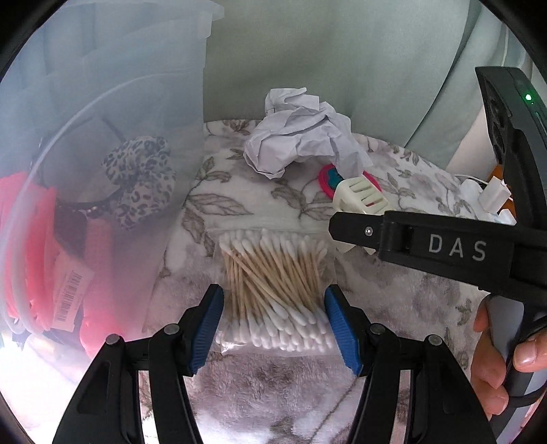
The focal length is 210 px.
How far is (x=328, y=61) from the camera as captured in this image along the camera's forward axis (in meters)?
0.184

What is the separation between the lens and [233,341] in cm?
10.1

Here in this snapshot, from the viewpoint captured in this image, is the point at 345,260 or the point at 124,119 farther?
the point at 345,260

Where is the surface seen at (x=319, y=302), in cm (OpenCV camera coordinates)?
(2.8, 4.0, 11.6)

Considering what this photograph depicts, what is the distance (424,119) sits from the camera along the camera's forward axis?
0.694 feet

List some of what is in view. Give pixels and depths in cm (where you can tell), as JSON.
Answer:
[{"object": "leopard scrunchie", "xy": [144, 184], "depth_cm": 10.3}, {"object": "clear container", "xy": [103, 143]}]

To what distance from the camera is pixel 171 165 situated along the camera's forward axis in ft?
0.443

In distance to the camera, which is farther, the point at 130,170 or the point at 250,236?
the point at 250,236

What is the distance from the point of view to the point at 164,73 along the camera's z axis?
0.259 feet

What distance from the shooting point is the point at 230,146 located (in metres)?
0.235

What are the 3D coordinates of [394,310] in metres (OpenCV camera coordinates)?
(0.090, 0.056, 0.127)

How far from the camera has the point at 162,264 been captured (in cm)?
13.7

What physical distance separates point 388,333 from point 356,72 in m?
0.275

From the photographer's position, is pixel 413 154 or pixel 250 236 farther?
pixel 413 154

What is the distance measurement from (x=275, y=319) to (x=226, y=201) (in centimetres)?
11.2

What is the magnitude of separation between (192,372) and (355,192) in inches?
5.39

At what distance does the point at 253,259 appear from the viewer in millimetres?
129

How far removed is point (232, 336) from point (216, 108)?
0.885 feet
